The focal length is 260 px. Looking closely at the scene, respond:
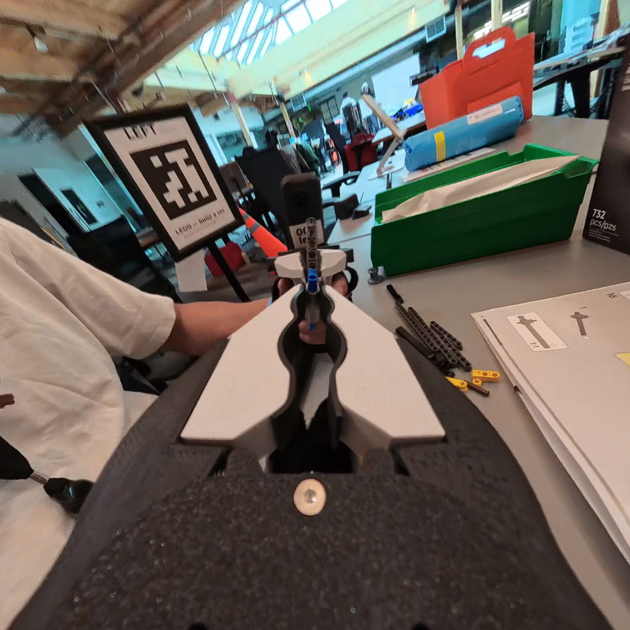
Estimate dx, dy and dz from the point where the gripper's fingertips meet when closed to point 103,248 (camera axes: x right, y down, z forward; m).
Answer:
(-1.346, -0.410, 1.531)

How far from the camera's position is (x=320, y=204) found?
30.6cm

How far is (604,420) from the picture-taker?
0.191 m

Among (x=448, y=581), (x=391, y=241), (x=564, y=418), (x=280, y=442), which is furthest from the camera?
(x=391, y=241)

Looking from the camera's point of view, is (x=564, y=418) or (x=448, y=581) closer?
(x=448, y=581)

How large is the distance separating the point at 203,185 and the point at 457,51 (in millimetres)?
6891

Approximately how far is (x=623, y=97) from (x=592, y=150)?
0.463m

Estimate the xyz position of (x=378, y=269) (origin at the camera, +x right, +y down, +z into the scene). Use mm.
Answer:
(125, -89, 520)

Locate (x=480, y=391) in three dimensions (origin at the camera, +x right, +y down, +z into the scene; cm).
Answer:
(15.7, 7.3, 25.0)

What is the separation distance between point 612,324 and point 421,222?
0.244 metres

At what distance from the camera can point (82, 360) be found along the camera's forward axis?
1.036 feet

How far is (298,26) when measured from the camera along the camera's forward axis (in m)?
4.897

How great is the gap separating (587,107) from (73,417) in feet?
5.972

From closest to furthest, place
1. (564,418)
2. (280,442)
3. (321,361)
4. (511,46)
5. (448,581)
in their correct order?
1. (448,581)
2. (280,442)
3. (564,418)
4. (321,361)
5. (511,46)

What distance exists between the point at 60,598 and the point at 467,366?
30.9cm

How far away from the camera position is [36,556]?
0.219 meters

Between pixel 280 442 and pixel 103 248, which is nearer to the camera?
pixel 280 442

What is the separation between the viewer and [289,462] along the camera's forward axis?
26.0 centimetres

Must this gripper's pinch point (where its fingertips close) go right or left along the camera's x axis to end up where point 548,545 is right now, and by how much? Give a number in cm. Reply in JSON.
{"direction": "right", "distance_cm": 4.2}

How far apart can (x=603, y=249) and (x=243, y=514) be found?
1.654 ft

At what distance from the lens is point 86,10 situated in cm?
343.7

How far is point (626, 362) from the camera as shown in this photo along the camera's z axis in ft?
0.739

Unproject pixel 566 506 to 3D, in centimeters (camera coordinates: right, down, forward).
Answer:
(16.4, 12.5, 17.2)

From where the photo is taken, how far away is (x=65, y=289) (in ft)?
1.105

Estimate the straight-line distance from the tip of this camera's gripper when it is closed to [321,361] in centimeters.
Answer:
23.0

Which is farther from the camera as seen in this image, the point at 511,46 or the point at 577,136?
the point at 511,46

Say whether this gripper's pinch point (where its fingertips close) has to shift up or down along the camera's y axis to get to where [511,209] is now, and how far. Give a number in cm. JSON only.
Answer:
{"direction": "up", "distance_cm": 13.3}
